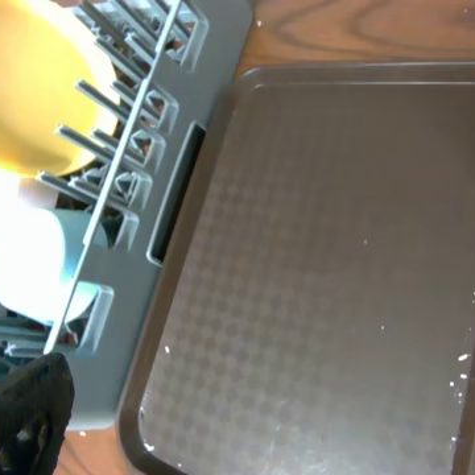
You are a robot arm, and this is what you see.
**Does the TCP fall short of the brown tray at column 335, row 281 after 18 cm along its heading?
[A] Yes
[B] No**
[A] Yes

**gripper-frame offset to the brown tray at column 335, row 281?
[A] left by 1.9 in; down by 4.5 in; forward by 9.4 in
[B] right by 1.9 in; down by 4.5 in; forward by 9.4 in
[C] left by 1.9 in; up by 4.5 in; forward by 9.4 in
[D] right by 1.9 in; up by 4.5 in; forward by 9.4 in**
[B] right by 1.9 in; down by 4.5 in; forward by 9.4 in

